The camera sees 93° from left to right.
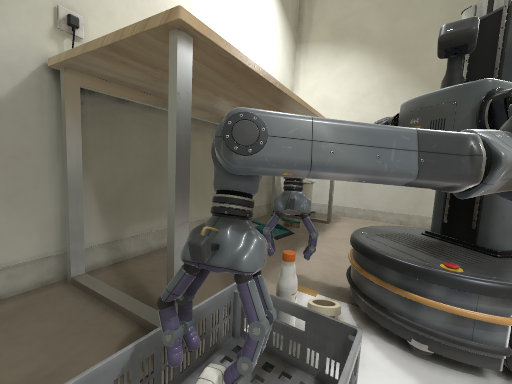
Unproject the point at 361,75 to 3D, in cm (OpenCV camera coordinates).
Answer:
(107.2, -118.4, 245.3)

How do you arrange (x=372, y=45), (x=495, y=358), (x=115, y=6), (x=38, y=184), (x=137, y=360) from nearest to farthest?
(x=137, y=360) → (x=495, y=358) → (x=38, y=184) → (x=115, y=6) → (x=372, y=45)

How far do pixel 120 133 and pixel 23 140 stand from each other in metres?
0.352

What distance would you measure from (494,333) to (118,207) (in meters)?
1.386

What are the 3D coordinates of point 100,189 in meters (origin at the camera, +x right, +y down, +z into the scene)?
(-0.696, -0.011, 1.080)

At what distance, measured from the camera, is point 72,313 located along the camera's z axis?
0.778 metres

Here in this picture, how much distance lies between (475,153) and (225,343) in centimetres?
68.6

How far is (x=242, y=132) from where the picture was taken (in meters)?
0.250

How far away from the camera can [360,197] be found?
2537mm

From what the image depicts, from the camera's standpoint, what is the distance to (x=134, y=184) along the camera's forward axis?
47.95 inches

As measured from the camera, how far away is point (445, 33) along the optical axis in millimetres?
694

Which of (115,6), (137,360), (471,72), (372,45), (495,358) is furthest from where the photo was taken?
(372,45)

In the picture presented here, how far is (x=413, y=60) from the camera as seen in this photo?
222.7 cm

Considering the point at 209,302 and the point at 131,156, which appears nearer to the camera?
the point at 209,302

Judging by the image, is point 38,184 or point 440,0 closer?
point 38,184

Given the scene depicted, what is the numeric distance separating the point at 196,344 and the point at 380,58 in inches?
111.89

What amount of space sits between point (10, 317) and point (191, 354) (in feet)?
2.088

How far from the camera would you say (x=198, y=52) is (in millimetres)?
699

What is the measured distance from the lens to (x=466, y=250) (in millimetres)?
790

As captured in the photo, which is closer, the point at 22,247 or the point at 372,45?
the point at 22,247

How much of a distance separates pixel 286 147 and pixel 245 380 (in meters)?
0.565

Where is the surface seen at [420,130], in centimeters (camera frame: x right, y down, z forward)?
(19.3, -7.2, 28.3)

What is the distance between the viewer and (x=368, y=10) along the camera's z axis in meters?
2.382
